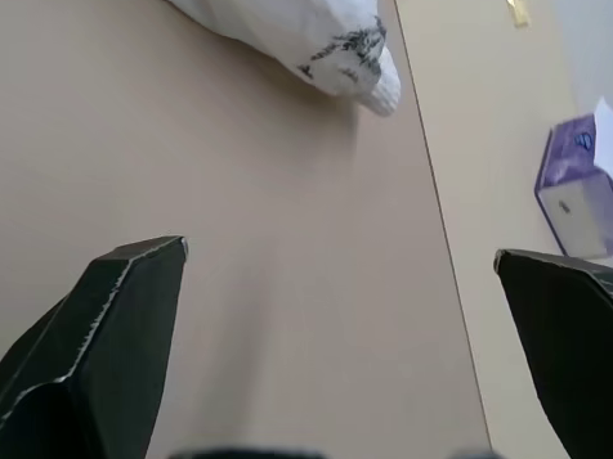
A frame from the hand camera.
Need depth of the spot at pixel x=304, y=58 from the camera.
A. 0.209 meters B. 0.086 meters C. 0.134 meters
A. 0.209 meters
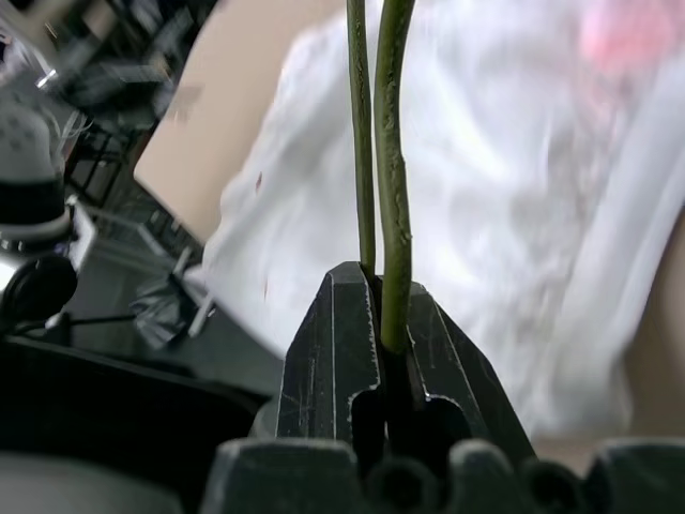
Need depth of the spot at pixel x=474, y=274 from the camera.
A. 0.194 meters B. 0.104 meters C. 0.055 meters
A. 0.194 meters
